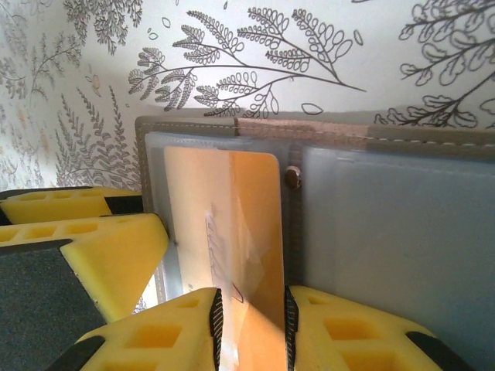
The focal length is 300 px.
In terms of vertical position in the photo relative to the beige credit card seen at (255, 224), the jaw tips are further down.
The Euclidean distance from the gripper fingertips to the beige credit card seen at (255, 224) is 2.5 cm.
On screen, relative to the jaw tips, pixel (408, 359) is lower.
